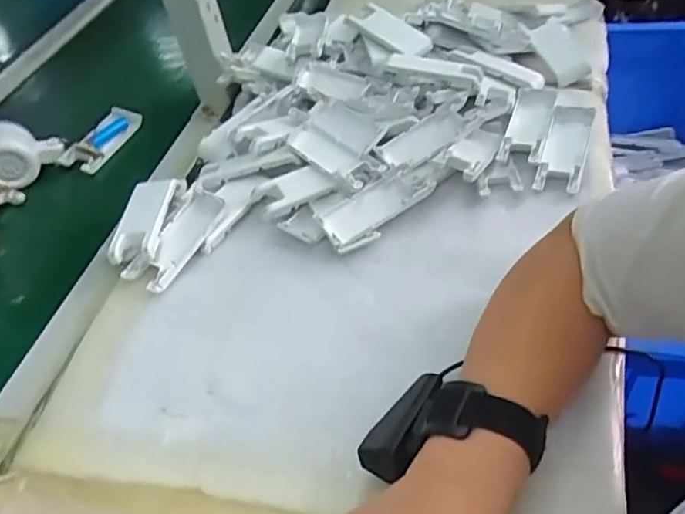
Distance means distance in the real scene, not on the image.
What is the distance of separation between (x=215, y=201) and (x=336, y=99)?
16.5cm

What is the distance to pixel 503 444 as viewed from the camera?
29.4cm

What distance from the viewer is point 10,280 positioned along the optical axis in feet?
1.943

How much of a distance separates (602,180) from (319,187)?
0.251m

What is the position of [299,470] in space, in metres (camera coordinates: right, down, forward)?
(-0.028, 0.139, 0.381)

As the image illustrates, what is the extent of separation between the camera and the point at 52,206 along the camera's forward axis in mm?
645

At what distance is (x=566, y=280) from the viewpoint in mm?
365

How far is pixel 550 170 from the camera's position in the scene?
0.525m

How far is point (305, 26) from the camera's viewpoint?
67.2 centimetres

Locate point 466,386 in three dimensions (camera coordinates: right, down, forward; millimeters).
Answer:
(69, 72, 323)

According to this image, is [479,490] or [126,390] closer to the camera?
[479,490]

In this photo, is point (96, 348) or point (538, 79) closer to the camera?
point (96, 348)

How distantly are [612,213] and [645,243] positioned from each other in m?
0.031

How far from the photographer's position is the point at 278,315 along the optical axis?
0.468m

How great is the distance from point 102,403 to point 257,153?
0.263 m

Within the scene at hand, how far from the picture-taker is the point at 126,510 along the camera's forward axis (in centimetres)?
37.3

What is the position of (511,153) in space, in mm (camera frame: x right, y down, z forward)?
(157, -95, 542)

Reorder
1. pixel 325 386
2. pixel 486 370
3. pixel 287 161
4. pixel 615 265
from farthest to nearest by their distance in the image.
pixel 287 161 → pixel 325 386 → pixel 486 370 → pixel 615 265

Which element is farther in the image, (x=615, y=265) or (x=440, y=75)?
(x=440, y=75)

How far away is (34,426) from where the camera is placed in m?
0.421

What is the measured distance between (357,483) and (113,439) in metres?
0.173

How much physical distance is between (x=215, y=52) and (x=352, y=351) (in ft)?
1.227

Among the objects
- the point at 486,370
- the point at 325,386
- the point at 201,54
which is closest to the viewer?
the point at 486,370
